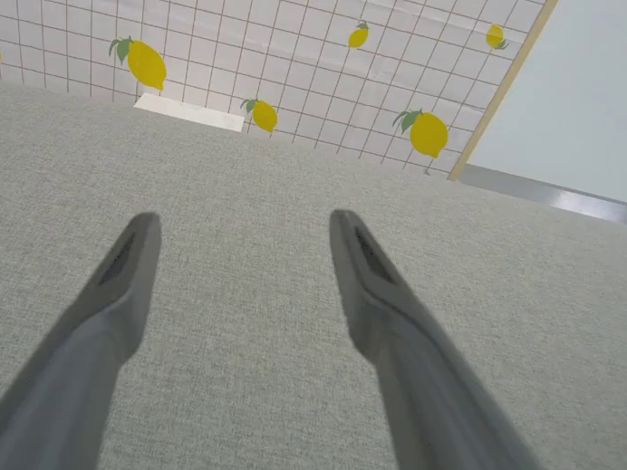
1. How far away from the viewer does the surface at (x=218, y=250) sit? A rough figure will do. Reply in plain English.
Around 263 mm.
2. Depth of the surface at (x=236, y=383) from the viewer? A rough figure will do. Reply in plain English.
204 mm.
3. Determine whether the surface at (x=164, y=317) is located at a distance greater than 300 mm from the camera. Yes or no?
No
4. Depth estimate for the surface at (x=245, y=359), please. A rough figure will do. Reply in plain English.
215 mm, roughly.
